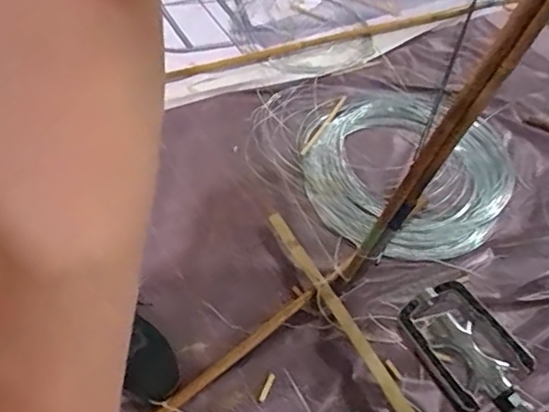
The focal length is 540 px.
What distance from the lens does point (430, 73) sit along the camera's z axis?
4.851ft

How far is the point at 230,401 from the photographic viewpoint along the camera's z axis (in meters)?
0.86

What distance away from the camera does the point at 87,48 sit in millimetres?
226

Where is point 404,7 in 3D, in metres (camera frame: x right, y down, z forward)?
(0.431, -0.658, 1.835)

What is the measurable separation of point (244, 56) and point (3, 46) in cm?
132.4

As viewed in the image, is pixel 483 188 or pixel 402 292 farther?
pixel 483 188

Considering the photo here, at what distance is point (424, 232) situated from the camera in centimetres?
115.8

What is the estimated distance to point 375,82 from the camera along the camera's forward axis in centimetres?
143.7

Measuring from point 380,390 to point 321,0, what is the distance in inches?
49.47

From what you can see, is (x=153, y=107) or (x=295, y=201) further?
(x=295, y=201)

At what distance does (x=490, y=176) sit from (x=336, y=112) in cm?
38.9

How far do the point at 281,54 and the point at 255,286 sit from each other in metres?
0.73

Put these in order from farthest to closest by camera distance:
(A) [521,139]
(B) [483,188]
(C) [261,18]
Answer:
1. (C) [261,18]
2. (A) [521,139]
3. (B) [483,188]

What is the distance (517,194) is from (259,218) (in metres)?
0.62

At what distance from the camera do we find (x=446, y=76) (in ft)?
4.85

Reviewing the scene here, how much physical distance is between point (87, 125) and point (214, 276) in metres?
0.82

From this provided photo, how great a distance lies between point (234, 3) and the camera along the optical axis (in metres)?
1.65

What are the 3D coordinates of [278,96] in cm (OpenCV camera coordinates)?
(1.0, -26.1, 130.4)

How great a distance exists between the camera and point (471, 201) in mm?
1226

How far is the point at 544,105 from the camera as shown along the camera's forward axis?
1.60 meters

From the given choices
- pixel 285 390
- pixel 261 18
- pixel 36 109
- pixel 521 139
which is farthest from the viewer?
pixel 261 18

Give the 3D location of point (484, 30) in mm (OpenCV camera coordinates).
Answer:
(632, -527, 1660)
